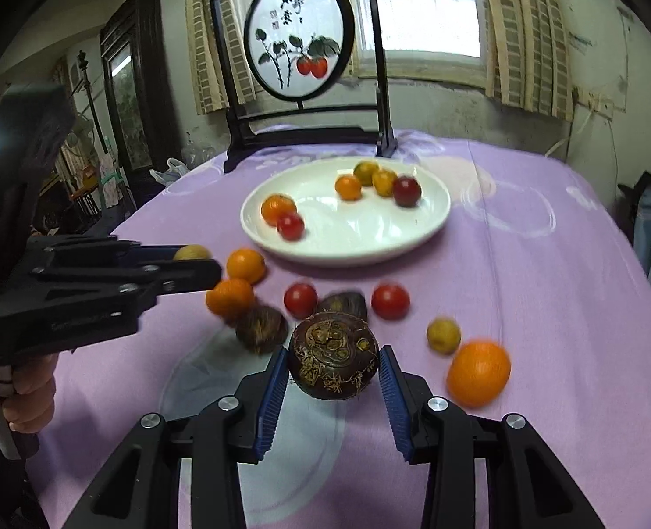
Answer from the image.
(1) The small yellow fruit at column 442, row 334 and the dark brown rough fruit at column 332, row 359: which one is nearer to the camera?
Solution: dark brown rough fruit
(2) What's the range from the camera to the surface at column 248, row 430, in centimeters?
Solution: 6.5
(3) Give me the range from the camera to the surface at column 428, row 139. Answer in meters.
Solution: 0.522
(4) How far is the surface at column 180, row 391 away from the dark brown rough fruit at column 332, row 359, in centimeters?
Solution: 16.0
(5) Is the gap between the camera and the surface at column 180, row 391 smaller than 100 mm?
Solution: no
